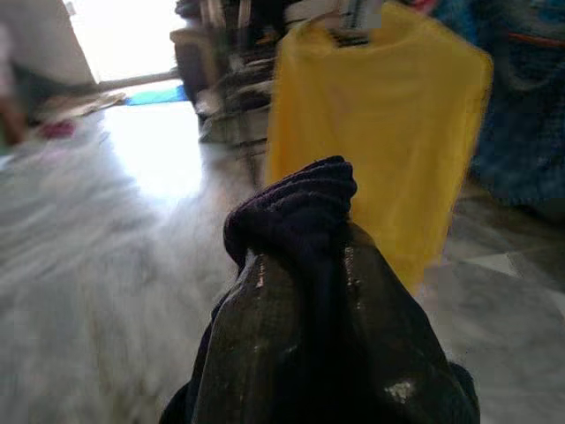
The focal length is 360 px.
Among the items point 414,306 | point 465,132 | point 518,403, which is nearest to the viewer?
point 414,306

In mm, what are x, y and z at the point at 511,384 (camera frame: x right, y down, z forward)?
(505, 387, 795)

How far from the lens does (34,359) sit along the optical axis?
34.71 inches

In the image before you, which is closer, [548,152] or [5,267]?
[548,152]

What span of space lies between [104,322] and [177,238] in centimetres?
34.8

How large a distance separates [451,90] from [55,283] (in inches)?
45.92

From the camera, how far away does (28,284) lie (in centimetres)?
107.2

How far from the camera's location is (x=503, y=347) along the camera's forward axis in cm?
84.3

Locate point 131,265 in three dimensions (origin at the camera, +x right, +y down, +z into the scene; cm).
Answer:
(-48.5, 16.8, 111.2)

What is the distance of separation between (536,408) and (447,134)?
71.2 centimetres

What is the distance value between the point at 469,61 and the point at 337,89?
183 millimetres

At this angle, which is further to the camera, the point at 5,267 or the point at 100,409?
the point at 5,267

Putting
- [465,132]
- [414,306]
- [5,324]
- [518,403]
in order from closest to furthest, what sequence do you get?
[414,306] < [465,132] < [518,403] < [5,324]

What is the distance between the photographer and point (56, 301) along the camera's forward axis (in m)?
1.01

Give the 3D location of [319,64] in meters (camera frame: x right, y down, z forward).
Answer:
(0.049, -0.219, 0.527)

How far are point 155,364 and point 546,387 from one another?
0.90 meters

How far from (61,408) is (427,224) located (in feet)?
2.88

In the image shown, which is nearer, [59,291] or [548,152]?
[548,152]

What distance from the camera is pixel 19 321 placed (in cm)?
96.8

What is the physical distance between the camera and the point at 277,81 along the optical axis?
2.006 ft

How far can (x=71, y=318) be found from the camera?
96.7 cm

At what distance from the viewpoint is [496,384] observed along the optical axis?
2.609 ft

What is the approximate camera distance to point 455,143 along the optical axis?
0.42 meters
